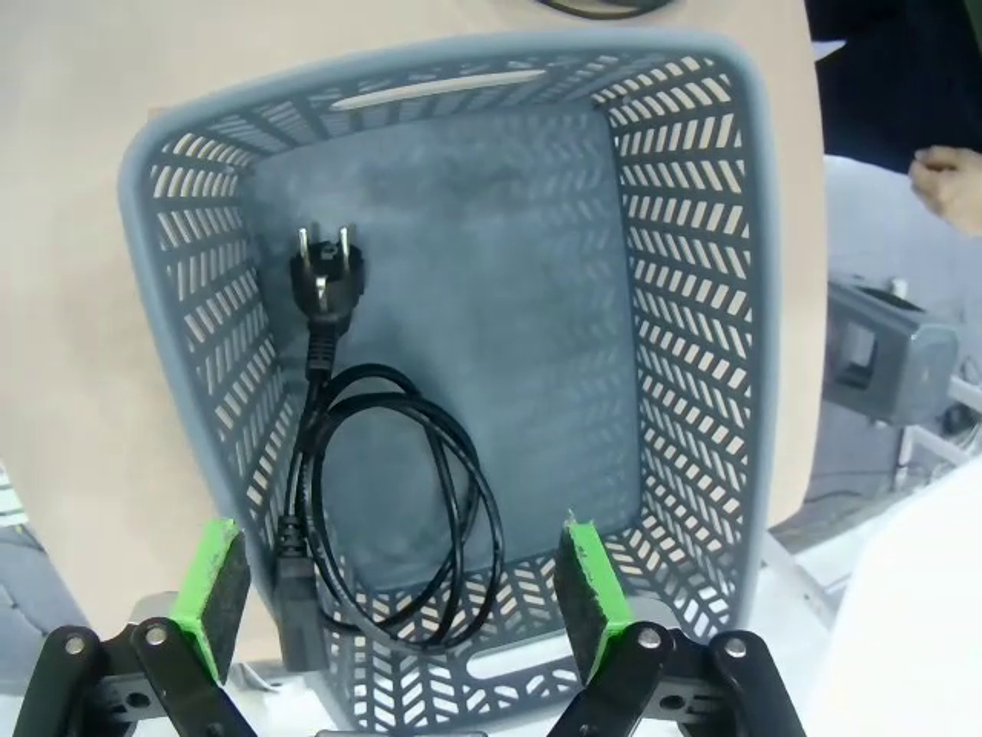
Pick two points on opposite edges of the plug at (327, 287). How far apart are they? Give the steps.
True size ≈ 6.0 cm
Edge pixels: (326, 242), (331, 369)
Size in pixels = sqrt((331 - 326)^2 + (369 - 242)^2) = 127 px
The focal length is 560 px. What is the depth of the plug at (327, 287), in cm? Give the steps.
Depth = focal length * true size / size in pixels = 560 * 6.0 / 127 = 26.5 cm
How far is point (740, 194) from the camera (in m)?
0.197
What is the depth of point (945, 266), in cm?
144.3
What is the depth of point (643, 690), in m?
0.077
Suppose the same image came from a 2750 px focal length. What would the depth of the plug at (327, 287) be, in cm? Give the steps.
Depth = focal length * true size / size in pixels = 2750 * 6.0 / 127 = 129.9 cm
